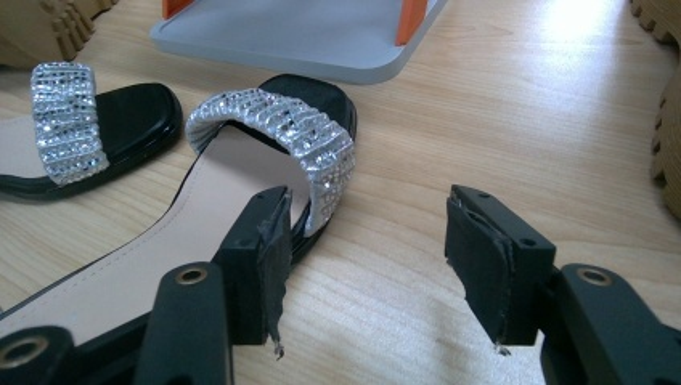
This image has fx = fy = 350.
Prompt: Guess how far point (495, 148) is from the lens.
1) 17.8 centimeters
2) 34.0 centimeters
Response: 1)

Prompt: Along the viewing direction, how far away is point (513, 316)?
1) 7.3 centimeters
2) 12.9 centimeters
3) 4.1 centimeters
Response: 1)

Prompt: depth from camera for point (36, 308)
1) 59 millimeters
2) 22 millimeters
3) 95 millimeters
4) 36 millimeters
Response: 3)

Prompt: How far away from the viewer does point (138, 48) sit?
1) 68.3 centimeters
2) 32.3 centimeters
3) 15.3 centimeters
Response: 2)

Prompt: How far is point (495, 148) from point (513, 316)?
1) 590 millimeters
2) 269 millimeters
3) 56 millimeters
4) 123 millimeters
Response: 4)

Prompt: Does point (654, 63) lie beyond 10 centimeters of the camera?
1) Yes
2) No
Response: 1)

